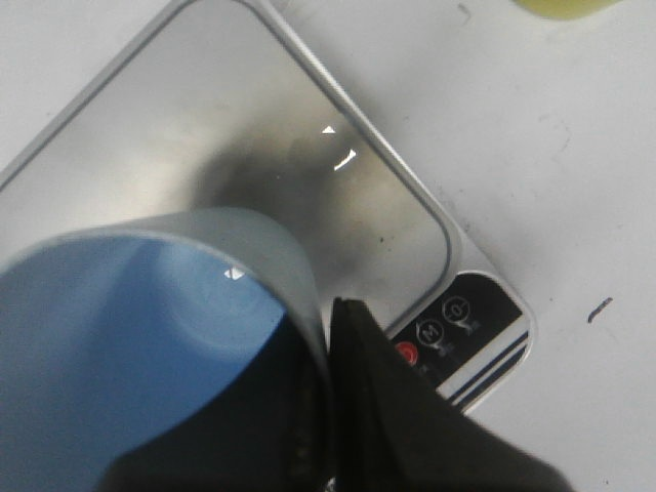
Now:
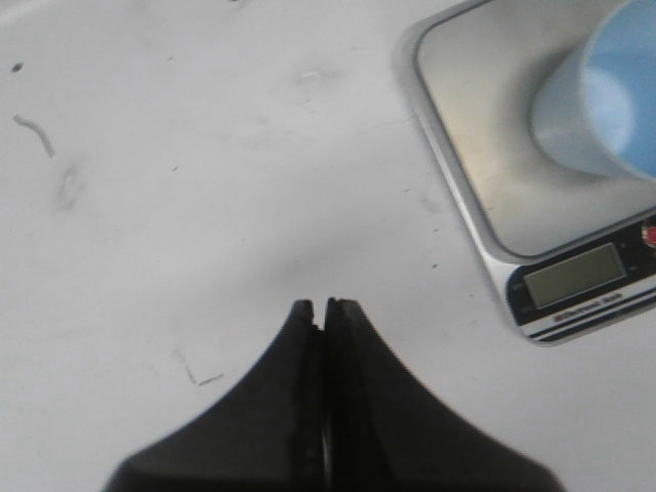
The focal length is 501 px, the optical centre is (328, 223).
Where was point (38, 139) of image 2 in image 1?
out of view
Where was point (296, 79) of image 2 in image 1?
out of view
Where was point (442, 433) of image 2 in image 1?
on the gripper
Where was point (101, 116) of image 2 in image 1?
out of view
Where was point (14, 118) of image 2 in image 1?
out of view
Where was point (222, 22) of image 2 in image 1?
out of view
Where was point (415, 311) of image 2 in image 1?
out of view
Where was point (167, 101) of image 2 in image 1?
out of view
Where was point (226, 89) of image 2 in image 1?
out of view
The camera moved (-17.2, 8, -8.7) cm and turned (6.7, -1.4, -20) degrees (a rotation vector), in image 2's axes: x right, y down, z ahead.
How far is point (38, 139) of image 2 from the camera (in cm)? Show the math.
In image 1: out of view, so can't triangulate
Estimated depth ≈ 32.3 cm
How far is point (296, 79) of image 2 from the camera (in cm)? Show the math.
In image 1: out of view, so can't triangulate
Estimated depth ≈ 31.7 cm
